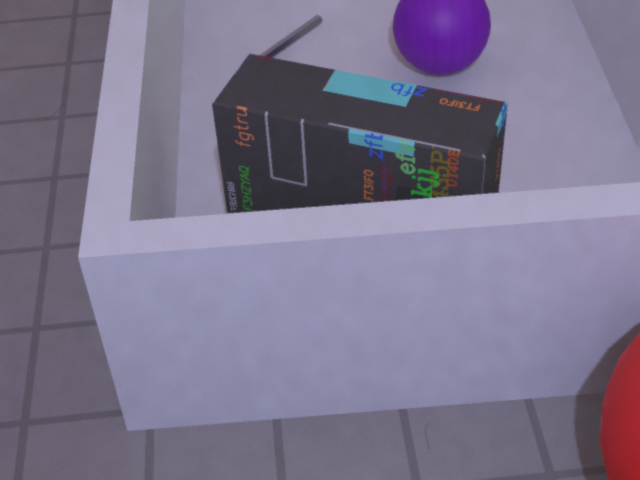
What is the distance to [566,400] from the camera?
1.062 feet

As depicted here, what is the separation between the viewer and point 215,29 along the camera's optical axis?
0.473 metres

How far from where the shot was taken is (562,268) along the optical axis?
0.285 meters

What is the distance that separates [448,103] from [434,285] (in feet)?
0.190

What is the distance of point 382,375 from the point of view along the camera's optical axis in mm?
312

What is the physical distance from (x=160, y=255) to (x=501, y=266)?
90 mm

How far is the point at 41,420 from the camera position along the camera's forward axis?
0.326 metres

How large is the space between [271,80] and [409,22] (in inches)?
4.53

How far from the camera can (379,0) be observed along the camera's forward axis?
0.485m

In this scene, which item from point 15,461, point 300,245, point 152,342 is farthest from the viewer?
point 15,461

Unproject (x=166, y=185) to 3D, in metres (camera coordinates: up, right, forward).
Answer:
(0.019, -0.053, 0.366)

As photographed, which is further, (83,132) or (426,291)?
(83,132)

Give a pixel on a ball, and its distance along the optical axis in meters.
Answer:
(441, 33), 0.414 meters

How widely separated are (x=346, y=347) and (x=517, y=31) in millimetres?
216

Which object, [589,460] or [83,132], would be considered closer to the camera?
[589,460]

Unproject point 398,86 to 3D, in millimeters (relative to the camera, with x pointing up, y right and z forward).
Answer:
(46, 24, 317)

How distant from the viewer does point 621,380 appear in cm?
26.5

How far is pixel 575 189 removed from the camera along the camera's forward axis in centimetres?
28.1
